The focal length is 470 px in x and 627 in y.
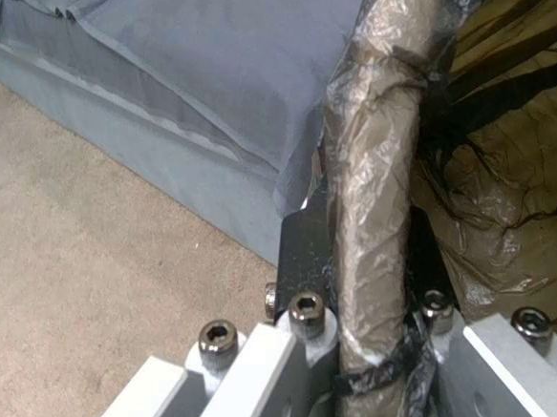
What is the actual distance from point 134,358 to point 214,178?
0.690 ft

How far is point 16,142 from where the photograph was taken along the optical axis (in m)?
1.08

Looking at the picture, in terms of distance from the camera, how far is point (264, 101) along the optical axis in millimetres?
454

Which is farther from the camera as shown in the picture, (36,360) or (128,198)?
(128,198)

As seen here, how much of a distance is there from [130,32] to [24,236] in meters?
0.45

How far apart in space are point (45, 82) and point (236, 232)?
54.2 cm

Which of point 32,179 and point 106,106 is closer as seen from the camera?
point 106,106

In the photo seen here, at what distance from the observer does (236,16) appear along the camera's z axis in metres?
0.52

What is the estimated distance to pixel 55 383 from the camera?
2.168 feet

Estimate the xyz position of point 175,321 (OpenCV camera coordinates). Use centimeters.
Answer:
(-14.4, 11.7, 66.6)

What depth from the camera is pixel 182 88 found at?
53.4 centimetres

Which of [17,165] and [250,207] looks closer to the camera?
[250,207]

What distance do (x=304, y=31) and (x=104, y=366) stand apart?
0.44m

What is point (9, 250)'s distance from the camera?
2.811 feet

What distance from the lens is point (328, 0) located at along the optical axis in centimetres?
49.7

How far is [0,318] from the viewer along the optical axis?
764 millimetres

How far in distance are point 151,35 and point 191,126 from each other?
0.307 feet

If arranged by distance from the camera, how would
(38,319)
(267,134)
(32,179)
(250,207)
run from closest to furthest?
(267,134) → (250,207) → (38,319) → (32,179)

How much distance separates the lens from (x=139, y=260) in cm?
75.4

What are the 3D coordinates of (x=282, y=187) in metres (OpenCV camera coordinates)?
(0.003, -0.015, 0.452)

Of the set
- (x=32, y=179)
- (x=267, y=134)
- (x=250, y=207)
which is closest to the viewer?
(x=267, y=134)

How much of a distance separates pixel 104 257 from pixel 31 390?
178 mm

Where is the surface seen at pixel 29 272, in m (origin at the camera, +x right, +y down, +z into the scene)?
(-0.416, 0.079, 0.807)
